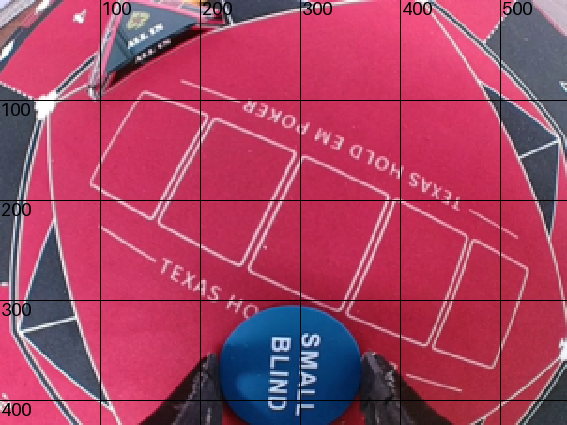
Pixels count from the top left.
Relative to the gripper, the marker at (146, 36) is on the left.
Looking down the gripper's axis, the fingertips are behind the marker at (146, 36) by 0.071 m.
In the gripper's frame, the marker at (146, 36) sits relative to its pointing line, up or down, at 0.115 m up.
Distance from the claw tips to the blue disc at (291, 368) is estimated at 0.003 m.
